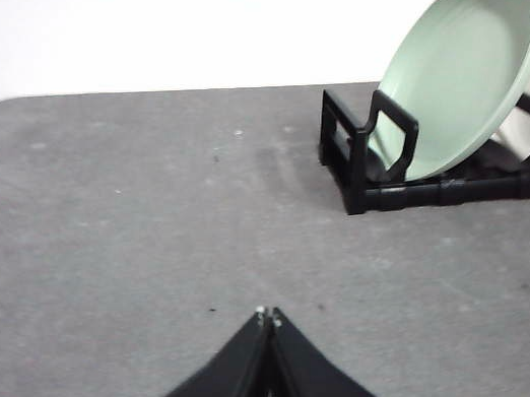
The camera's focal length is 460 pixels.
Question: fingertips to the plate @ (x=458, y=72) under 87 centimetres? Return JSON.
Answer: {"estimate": true}

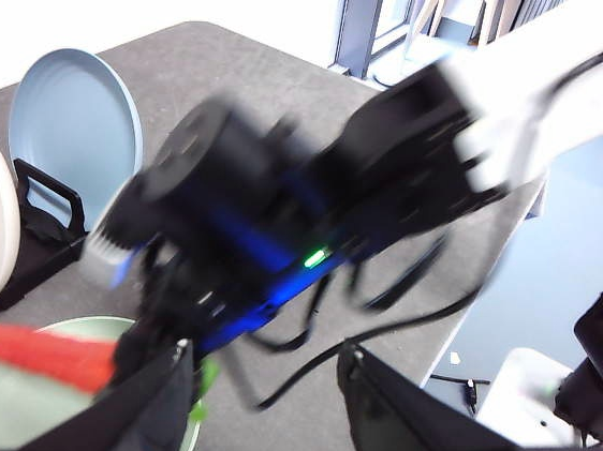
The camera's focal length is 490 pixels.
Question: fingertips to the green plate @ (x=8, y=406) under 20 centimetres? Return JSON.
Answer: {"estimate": false}

